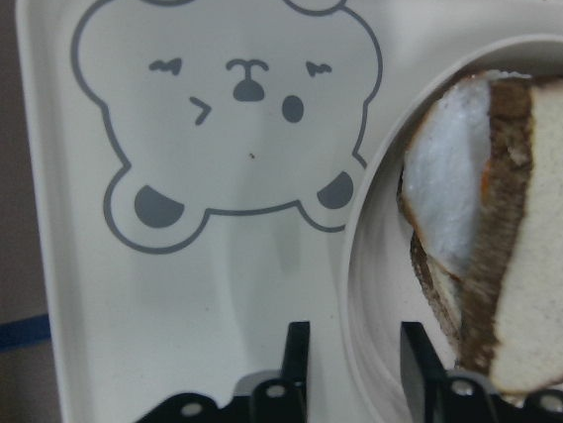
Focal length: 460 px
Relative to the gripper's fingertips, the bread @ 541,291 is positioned 7.6 centimetres to the right, 1.3 centimetres up and 2.5 centimetres forward.
